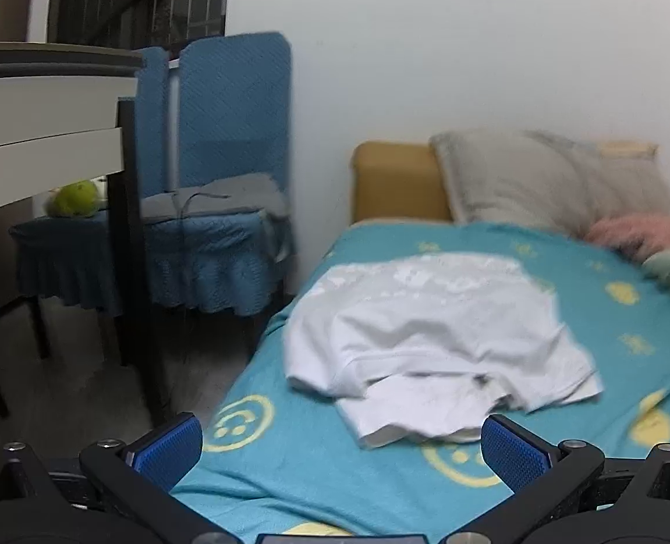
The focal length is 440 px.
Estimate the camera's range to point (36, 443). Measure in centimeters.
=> approximately 75.4 centimeters
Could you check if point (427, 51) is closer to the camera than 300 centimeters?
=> yep
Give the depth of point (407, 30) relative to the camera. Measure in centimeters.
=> approximately 109.5 centimeters
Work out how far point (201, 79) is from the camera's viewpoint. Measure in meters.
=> approximately 1.182 meters
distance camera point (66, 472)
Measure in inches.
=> approximately 3.0 inches
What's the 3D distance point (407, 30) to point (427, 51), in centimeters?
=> approximately 8.5 centimeters
